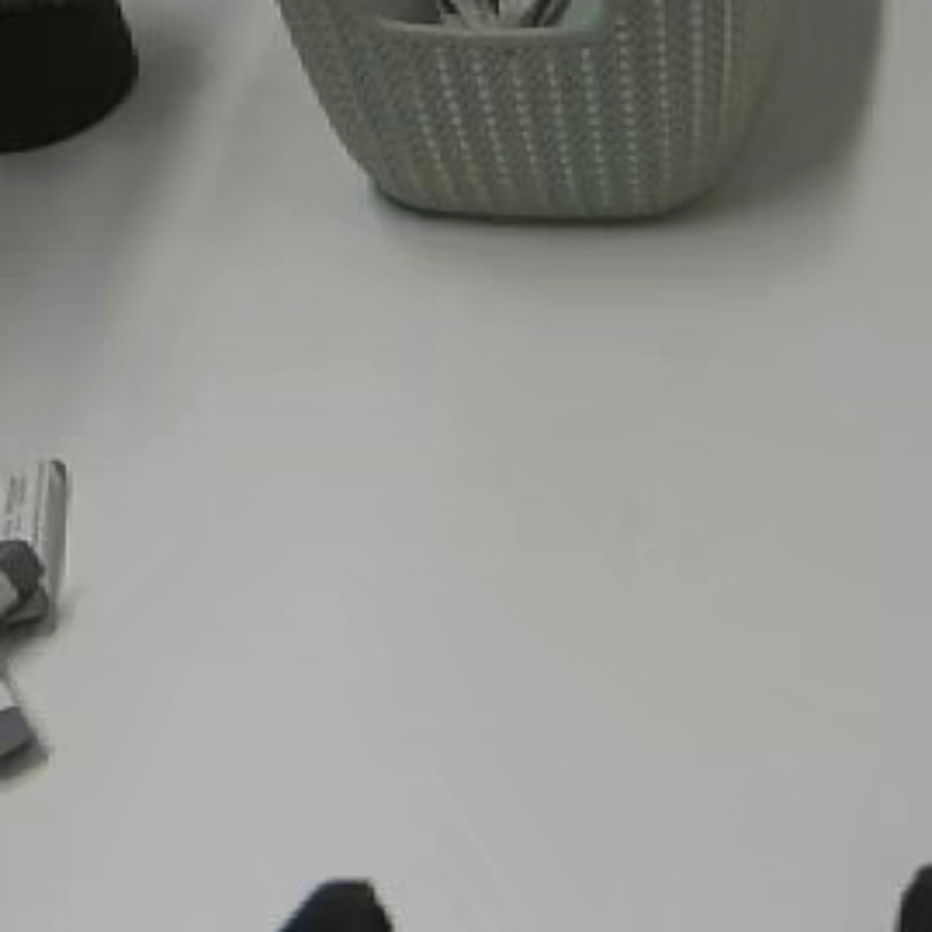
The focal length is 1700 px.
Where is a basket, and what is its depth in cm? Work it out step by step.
Location: (614, 109)
Edges: (299, 50), (774, 50)
Apparent size = 774 − 299 = 475 px
Actual size ≈ 13.9 cm
Distance = focal length × actual size / apparent size = 1700 × 13.9 / 475 = 49.7 cm
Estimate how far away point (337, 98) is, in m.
0.511
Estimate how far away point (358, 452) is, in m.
0.482
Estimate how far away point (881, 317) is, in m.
0.501
